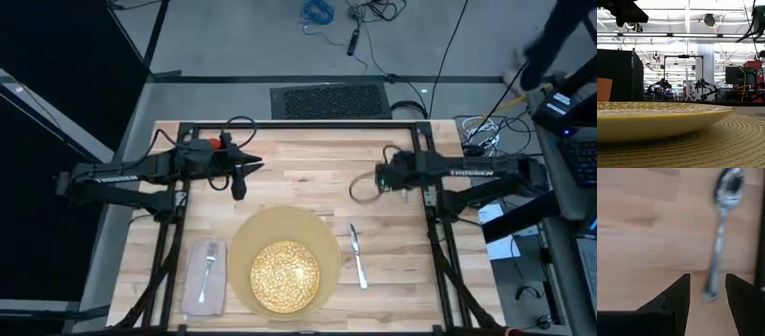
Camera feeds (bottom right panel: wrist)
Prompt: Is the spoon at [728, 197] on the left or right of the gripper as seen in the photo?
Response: right

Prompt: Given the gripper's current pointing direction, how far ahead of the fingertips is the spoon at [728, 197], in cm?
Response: 11.5 centimetres

